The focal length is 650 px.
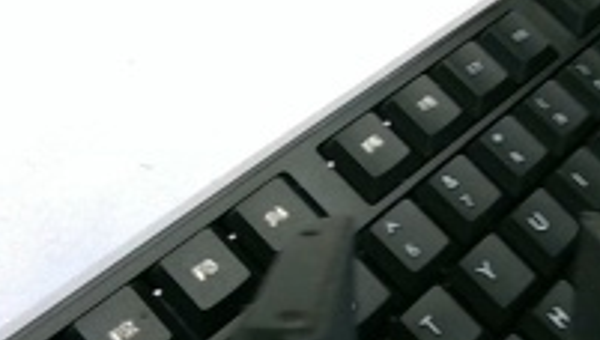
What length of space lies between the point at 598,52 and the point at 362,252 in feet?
0.303

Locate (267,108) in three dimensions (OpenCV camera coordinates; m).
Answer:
(-0.008, -0.016, 0.184)

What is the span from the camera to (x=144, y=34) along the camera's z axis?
194mm

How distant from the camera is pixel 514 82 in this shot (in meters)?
0.168

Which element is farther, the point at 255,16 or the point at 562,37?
the point at 255,16

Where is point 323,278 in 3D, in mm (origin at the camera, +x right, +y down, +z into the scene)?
(3, 14, 84)

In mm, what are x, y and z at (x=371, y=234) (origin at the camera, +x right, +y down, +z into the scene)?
(16, 14, 142)

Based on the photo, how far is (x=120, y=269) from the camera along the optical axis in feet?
0.448

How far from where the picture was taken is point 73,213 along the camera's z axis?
165 mm

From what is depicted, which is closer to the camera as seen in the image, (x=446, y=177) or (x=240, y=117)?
(x=446, y=177)

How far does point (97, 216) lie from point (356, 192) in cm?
6.3

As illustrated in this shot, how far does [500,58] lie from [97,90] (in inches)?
4.22

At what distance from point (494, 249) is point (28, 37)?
0.135 meters

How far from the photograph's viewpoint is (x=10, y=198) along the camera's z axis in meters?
0.166

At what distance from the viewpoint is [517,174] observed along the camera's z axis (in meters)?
0.151

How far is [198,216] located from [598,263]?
85 millimetres

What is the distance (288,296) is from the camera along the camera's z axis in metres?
0.080

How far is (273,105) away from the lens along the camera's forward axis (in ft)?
0.605

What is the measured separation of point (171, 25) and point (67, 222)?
6.5cm

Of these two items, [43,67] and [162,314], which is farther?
[43,67]

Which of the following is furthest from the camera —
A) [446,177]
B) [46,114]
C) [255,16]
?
[255,16]

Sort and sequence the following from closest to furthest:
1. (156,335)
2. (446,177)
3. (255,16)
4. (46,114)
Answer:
(156,335)
(446,177)
(46,114)
(255,16)

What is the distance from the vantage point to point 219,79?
7.39 inches
